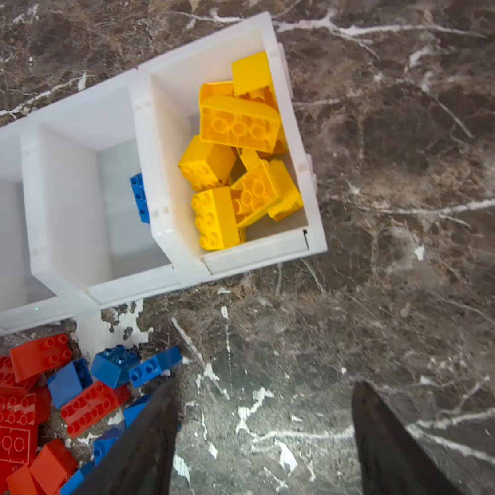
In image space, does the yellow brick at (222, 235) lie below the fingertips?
no
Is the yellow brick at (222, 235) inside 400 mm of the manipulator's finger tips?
yes
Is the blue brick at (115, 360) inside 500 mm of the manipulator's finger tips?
yes
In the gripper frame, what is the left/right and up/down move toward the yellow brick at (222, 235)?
left 35 mm, down 28 mm
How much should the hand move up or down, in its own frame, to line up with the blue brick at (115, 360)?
down 150 mm
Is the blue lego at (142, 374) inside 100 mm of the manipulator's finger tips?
no
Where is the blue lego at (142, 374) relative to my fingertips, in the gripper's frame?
left 110 mm, down 143 mm, forward 125 mm
